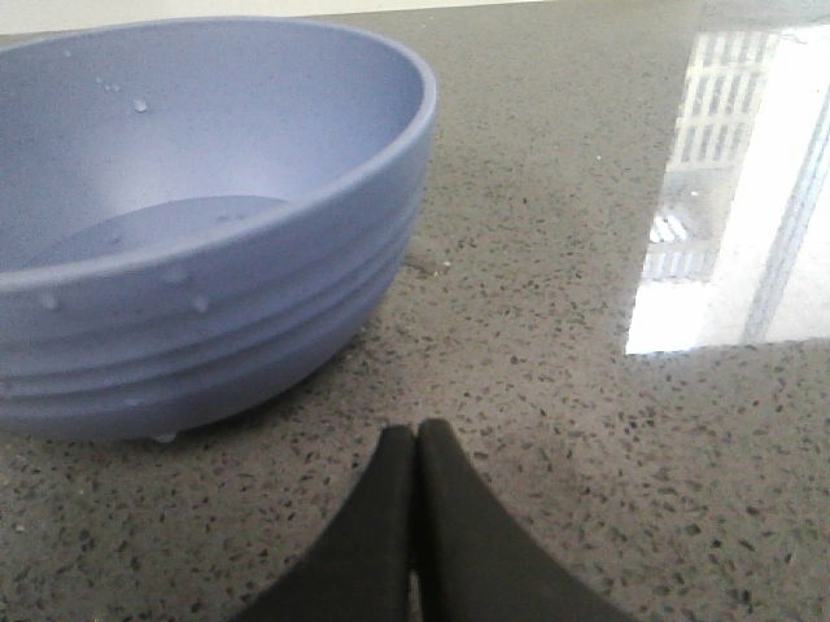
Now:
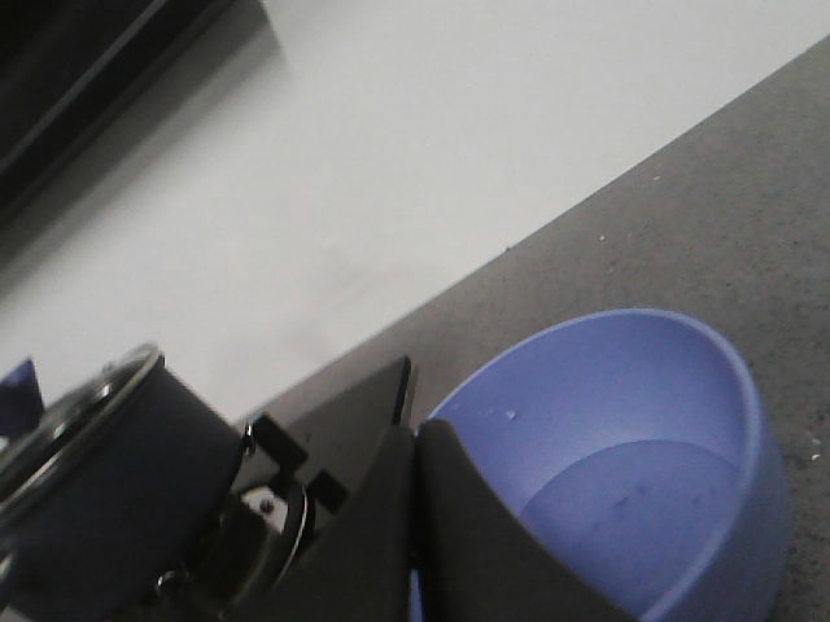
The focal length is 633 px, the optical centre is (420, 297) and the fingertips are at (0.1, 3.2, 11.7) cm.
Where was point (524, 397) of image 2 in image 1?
[167, 92]
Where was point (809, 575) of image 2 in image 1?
[379, 362]
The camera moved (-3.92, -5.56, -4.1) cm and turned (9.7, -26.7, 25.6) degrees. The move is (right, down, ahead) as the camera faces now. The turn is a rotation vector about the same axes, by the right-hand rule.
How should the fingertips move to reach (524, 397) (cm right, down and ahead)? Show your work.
Match in image 1: (167, 92)
Lens distortion: small
Without the rotation = (167, 92) rotated by (-9.7, 26.7, -25.6) degrees = (435, 268)
Disparity in y = 268 - 397 = -129 px
Pixels from centre = 268 - 297 = -29 px
Depth = (focal length * move down - pixels from centre * move ahead) / disparity = (633 * (-5.56) - (-29) * (-4.1)) / (-129) = (-3519.48 - 118.9) / (-129) = -3638.38 / (-129) = 28.2 cm
Right of the camera = (x - centre x) * depth / focal length = (524 - 420) * 28.2 / 633 = 4.6 cm
Down from the camera = (y - centre y) * depth / focal length = (397 - 297) * 28.2 / 633 = 4.5 cm
Offset = (right, down, depth) - fingertips = (4.6, 4.5, 28.2) - (0.1, 3.2, 11.7) = (4.5, 1.3, 16.5) cm
Between the fingers? no
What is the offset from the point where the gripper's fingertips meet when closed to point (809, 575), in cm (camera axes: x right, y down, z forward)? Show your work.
Match in image 1: (379, 362)
Lens distortion: small
Without the rotation = (379, 362) rotated by (-9.7, 26.7, -25.6) degrees = (747, 424)
Disparity in y = 424 - 575 = -151 px
Pixels from centre = 424 - 297 = 127 px
Depth = (focal length * move down - pixels from centre * move ahead) / disparity = (633 * (-5.56) - 127 * (-4.1)) / (-151) = (-3519.48 - (-520.7)) / (-151) = -2998.78 / (-151) = 19.9 cm
Right of the camera = (x - centre x) * depth / focal length = (809 - 420) * 19.9 / 633 = 12.2 cm
Down from the camera = (y - centre y) * depth / focal length = (575 - 297) * 19.9 / 633 = 8.7 cm
Offset = (right, down, depth) - fingertips = (12.2, 8.7, 19.9) - (0.1, 3.2, 11.7) = (12.1, 5.5, 8.2) cm
Between the fingers? no
